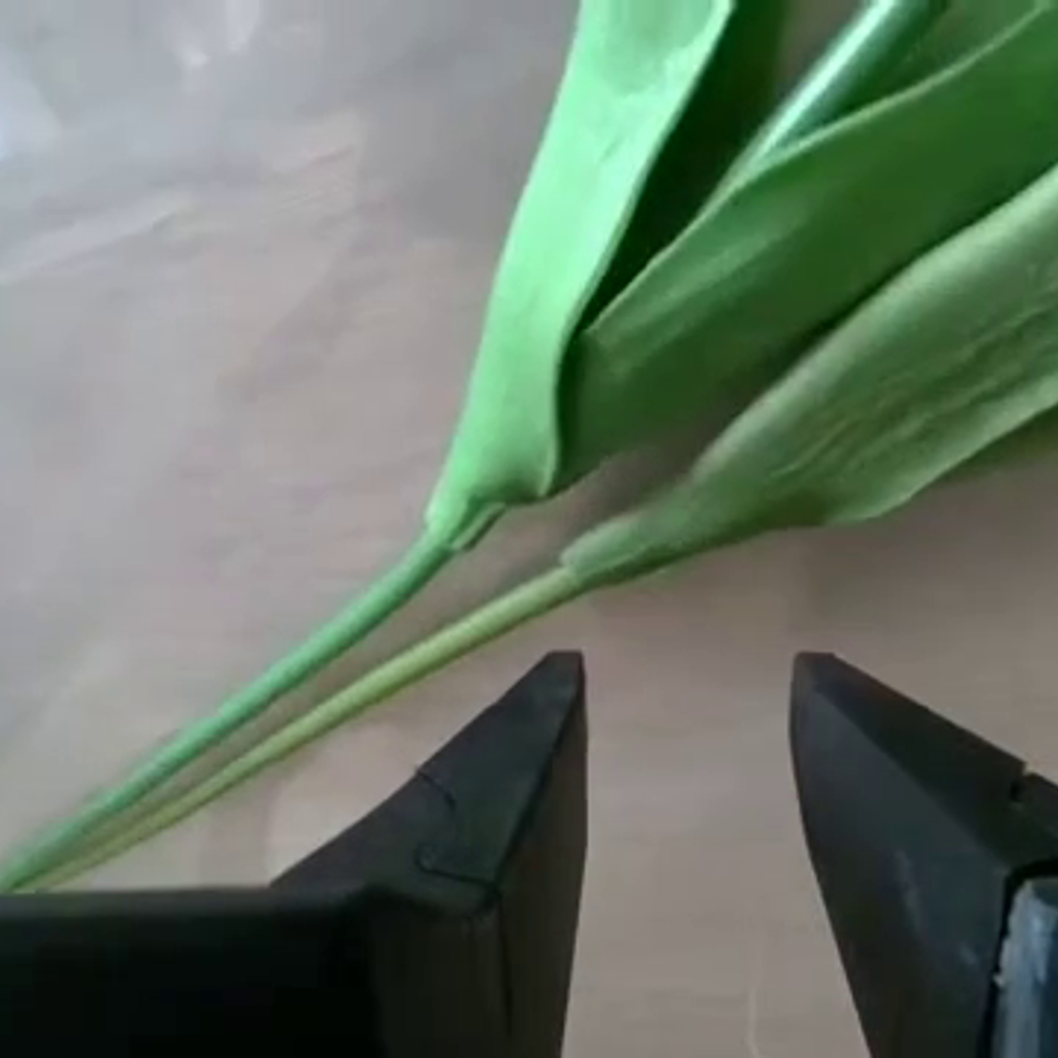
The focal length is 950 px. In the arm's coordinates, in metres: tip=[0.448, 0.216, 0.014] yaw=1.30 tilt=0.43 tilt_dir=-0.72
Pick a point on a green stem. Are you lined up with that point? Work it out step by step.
Green stem: at (556, 586)
Where the gripper would land: (724, 600)
Offset right in the image ≈ -0.021 m
Offset up in the image ≈ -0.002 m
Image right, in the arm's axes = (cos(yaw), sin(yaw)) = (cos(1.30), sin(1.30)) = (0.267, 0.964)
Image up, in the arm's axes = (-sin(yaw), cos(yaw)) = (-0.964, 0.267)
Move = offset right * image right + offset up * image up = -0.021 * (0.267, 0.964) + (-0.002) * (-0.964, 0.267) = (-0.004, -0.021) m
New position = tip + move = (0.448, 0.216) + (-0.004, -0.021) = (0.444, 0.195) m
Length of the move = sqrt((-0.004)^2 + (-0.021)^2) = 0.021 m
Lined up (within 0.02 m)? 0.021 >= 0.02, so no
